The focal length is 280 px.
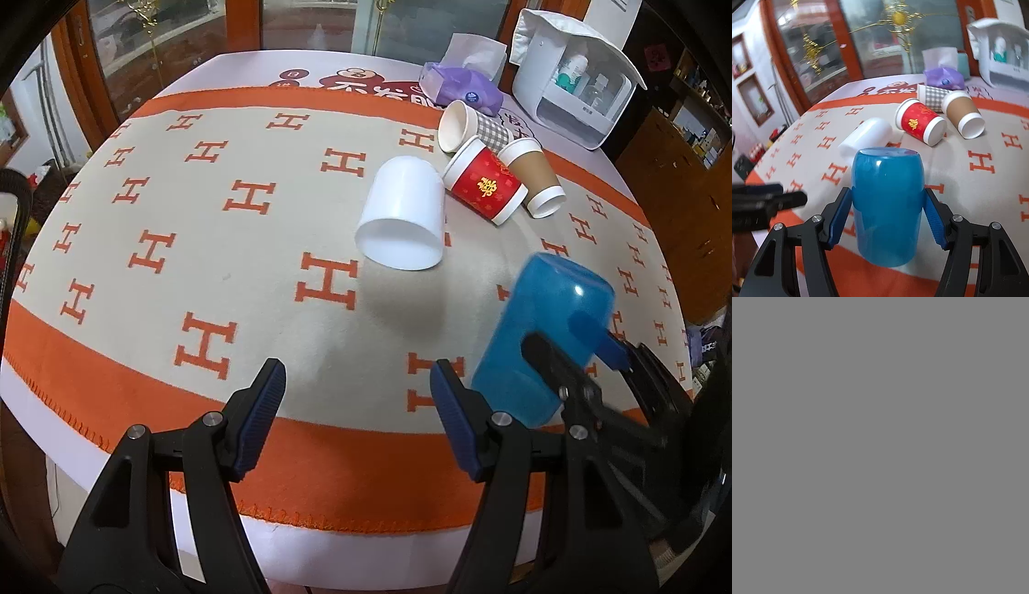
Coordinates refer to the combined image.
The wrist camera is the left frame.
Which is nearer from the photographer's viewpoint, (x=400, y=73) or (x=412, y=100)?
(x=412, y=100)

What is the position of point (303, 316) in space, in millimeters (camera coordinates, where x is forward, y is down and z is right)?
(215, 22, -44)

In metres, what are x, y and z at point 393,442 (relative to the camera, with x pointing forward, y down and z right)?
(0.180, 0.111, 0.025)

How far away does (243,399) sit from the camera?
0.088 meters

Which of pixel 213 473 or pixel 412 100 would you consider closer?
pixel 213 473

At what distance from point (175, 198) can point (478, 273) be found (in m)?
0.331

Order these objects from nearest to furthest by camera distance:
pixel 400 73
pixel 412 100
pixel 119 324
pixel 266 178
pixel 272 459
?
pixel 272 459 < pixel 119 324 < pixel 266 178 < pixel 412 100 < pixel 400 73

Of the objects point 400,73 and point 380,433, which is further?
point 400,73

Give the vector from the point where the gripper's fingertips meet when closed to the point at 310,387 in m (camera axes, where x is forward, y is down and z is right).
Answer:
(0.061, 0.037, -0.035)

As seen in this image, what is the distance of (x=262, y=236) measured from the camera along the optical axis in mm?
244

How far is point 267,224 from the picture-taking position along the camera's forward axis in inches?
9.88

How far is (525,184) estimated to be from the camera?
28.6 centimetres

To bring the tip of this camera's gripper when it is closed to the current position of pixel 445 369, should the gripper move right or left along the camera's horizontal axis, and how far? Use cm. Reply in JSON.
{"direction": "right", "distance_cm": 3.7}

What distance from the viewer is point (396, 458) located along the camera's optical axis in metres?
0.174

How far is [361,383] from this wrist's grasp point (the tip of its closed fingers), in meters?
0.075

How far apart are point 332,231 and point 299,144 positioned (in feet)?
0.491

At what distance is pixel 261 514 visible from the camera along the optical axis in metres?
0.141

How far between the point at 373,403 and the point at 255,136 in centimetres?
34.2

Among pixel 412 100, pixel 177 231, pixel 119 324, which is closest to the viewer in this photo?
pixel 119 324

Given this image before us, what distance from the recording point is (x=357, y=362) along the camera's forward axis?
20.5 cm

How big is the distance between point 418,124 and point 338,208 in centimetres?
22.8

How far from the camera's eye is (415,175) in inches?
8.83

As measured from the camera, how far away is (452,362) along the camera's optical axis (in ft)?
0.696

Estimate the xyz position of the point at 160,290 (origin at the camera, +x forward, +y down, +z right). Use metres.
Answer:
(0.207, 0.003, -0.177)

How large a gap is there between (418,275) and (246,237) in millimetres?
159

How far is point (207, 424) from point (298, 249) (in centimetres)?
18.7

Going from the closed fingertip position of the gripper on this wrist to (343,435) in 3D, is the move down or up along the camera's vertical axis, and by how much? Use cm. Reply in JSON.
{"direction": "down", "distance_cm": 6.9}
